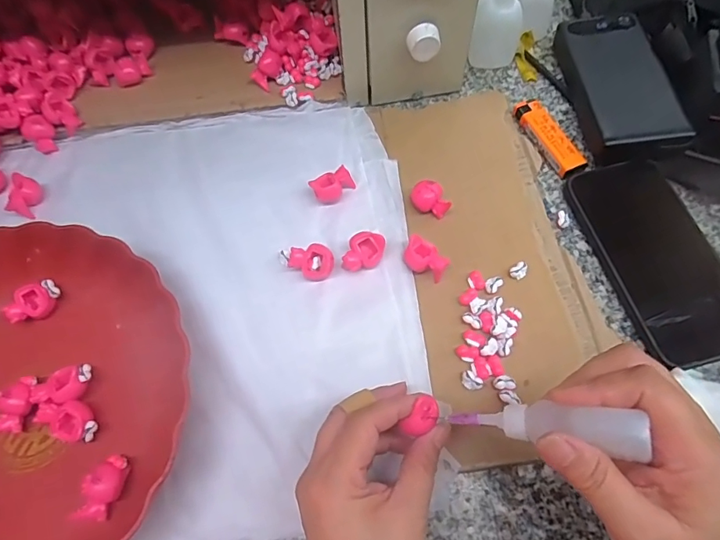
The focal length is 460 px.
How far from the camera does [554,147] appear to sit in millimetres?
390

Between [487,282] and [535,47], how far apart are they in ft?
0.869

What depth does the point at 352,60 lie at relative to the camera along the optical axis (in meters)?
0.384

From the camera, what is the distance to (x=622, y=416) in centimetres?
20.2

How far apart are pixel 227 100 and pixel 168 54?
89 millimetres

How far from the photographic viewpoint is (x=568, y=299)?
0.341 m

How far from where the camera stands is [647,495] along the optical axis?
204 mm

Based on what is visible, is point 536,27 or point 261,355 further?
point 536,27

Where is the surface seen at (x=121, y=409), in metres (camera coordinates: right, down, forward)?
(-0.161, 0.094, 0.313)

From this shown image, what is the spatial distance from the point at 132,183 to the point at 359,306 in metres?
0.228

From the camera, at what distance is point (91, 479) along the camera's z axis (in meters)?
0.277

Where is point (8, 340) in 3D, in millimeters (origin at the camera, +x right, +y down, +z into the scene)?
(-263, 53, 347)

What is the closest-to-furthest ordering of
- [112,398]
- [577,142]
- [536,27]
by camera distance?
[112,398]
[577,142]
[536,27]

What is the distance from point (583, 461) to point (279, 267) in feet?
0.766

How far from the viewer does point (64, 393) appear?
302mm

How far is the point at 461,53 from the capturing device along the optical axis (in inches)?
15.52

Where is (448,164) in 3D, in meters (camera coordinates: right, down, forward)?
(0.075, -0.090, 0.395)

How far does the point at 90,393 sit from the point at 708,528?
13.90 inches

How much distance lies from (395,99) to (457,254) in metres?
0.168

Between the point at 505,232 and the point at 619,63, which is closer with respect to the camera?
the point at 505,232

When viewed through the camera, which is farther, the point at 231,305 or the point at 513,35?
the point at 513,35

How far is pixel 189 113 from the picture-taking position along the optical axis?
418mm

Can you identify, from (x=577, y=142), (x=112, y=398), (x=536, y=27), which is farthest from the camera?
(x=536, y=27)
